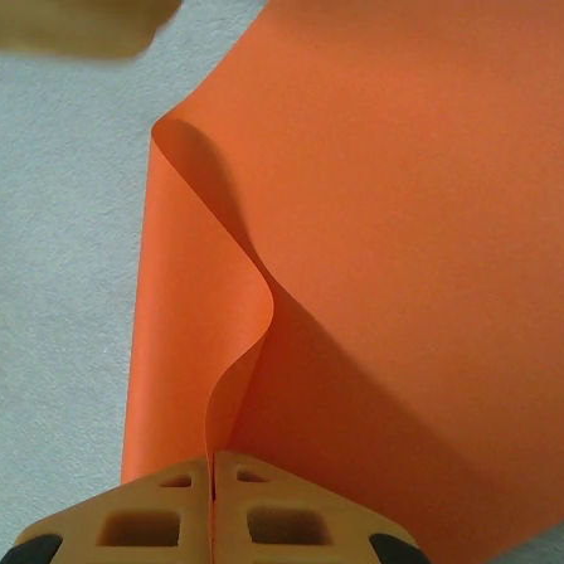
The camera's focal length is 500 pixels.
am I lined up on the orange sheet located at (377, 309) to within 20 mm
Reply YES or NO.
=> NO
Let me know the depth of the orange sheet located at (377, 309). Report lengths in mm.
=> 81 mm
